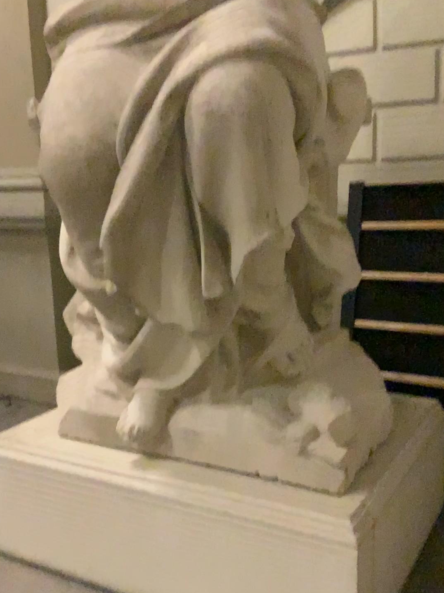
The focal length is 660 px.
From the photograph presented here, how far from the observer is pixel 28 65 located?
14.3ft

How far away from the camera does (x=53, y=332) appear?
14.9 ft

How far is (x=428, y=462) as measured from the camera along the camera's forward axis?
8.78 ft

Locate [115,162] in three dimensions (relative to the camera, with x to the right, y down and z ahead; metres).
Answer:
(-0.31, -0.39, 1.94)

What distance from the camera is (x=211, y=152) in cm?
174

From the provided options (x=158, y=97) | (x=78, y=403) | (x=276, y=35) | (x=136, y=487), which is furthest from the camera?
(x=78, y=403)

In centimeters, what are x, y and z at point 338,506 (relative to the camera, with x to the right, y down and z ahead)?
(35, 64, 199)

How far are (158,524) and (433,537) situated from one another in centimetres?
121

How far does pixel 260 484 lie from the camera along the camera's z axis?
2.18 meters

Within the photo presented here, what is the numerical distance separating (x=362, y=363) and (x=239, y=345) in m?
0.60

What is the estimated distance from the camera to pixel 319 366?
2271mm

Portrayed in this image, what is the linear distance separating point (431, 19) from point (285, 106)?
6.64ft

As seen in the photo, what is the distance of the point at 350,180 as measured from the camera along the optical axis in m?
3.46

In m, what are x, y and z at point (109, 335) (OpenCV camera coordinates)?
(-0.40, 0.14, 2.37)

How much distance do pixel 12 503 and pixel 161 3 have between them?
1.97 meters

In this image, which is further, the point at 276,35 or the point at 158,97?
the point at 276,35

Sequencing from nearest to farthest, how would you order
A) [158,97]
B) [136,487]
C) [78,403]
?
[158,97] < [136,487] < [78,403]

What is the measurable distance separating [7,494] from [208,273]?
1.46m

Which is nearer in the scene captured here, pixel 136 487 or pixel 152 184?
pixel 152 184

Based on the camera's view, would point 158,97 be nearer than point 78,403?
Yes

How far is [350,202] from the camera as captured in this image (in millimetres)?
3404

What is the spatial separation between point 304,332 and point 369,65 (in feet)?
6.42

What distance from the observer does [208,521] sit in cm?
217
